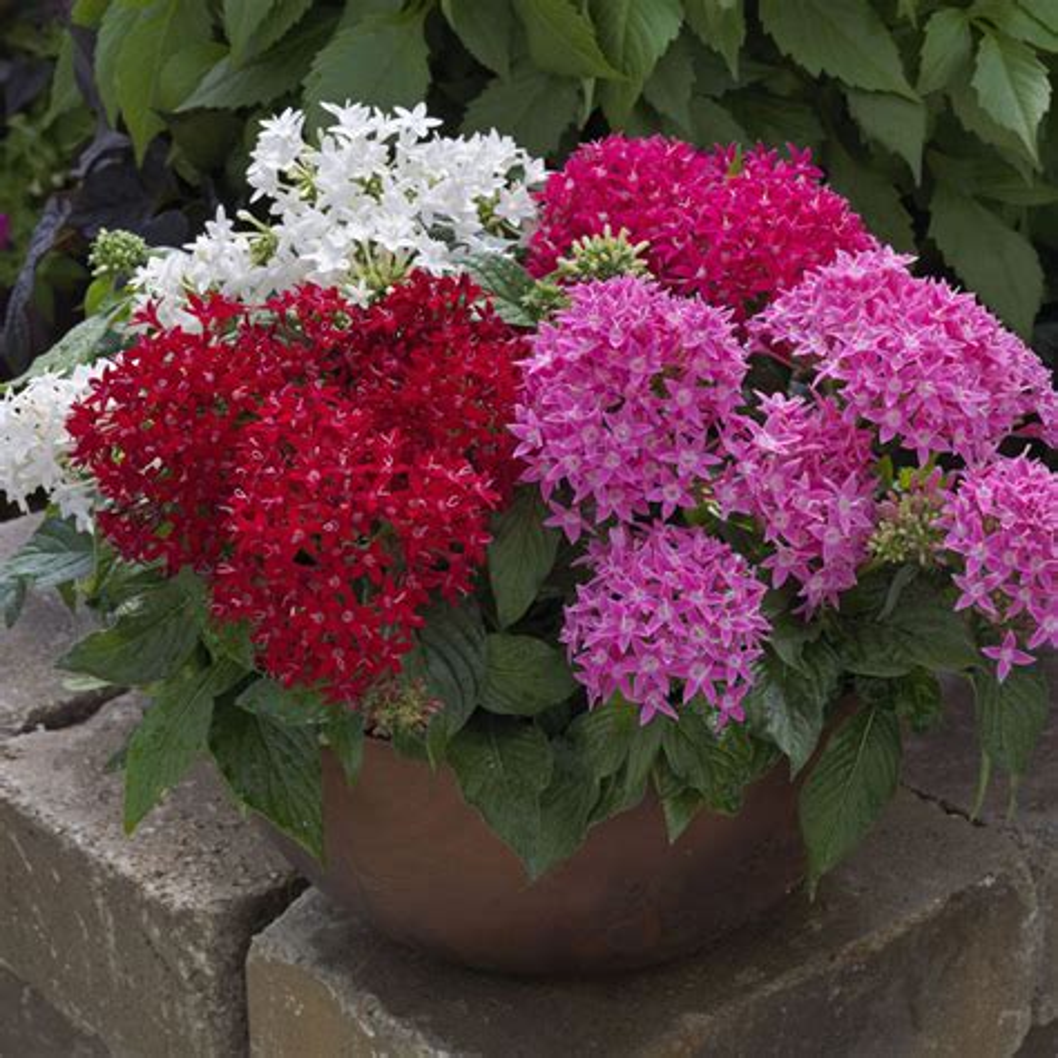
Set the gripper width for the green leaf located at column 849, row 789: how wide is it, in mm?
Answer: ~38 millimeters.
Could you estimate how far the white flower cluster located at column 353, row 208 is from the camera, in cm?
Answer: ~153.7 centimeters.
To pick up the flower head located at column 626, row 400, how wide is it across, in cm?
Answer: ~11.3 centimeters.
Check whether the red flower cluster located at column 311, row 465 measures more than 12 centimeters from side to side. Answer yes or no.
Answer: Yes.
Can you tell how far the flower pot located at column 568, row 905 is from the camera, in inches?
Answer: ~59.7 inches.
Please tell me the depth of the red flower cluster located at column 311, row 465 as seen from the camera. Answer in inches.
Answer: ~54.0 inches.
